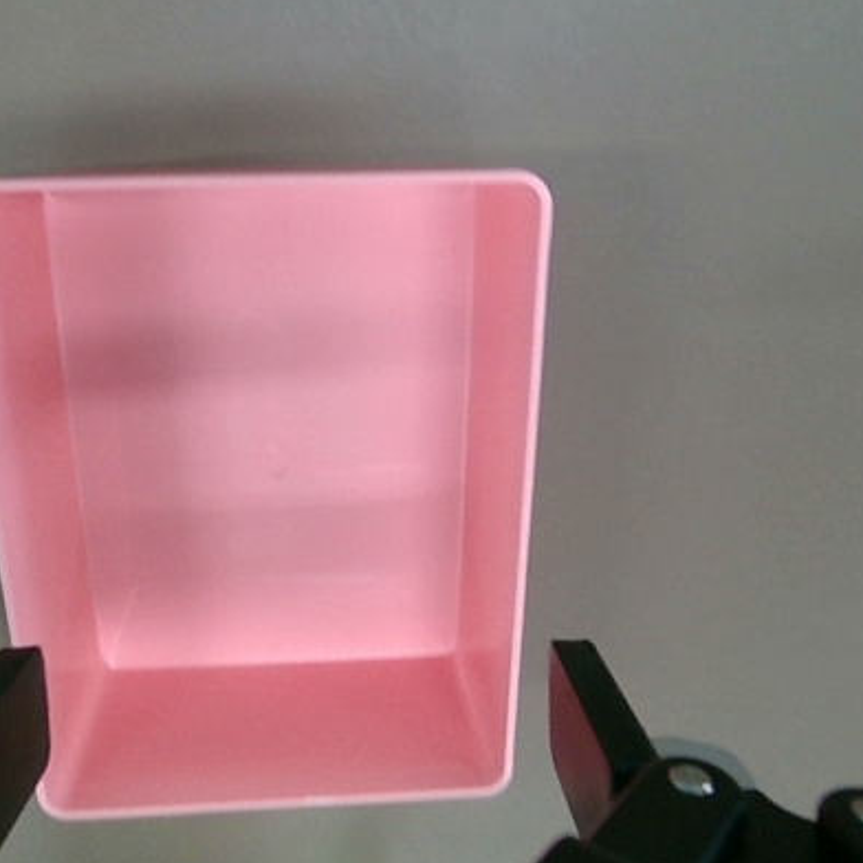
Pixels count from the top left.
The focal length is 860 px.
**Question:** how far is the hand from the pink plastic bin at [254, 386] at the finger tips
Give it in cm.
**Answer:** 30.7 cm.

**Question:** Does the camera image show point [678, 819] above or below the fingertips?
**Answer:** Below.

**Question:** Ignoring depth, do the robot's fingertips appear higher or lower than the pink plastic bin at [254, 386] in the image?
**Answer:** Lower.

